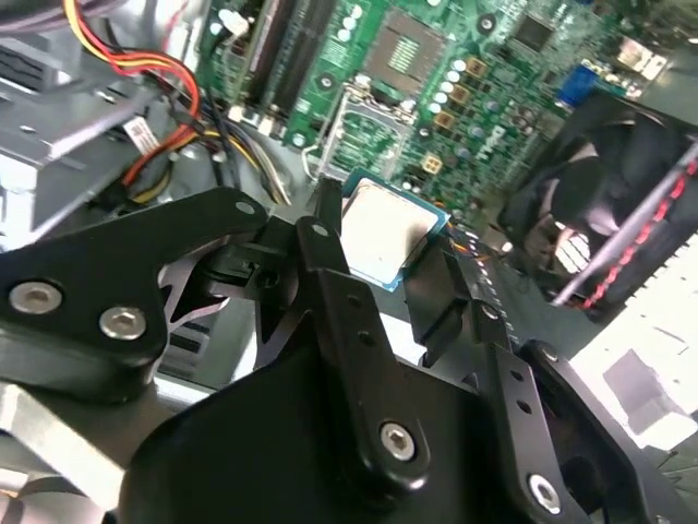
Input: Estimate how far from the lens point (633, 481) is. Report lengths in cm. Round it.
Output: 8
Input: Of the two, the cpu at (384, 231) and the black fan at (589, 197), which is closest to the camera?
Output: cpu
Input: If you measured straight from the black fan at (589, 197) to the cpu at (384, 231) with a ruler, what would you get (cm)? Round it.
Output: 12
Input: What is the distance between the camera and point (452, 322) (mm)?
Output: 124
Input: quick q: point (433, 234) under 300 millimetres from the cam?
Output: yes
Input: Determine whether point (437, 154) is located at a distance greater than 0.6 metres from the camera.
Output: no
